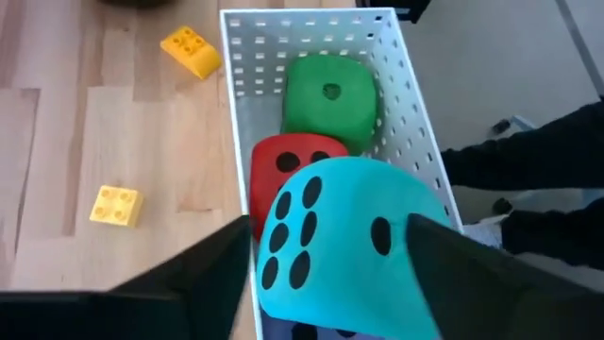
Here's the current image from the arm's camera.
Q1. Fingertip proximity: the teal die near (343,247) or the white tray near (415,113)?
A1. teal die

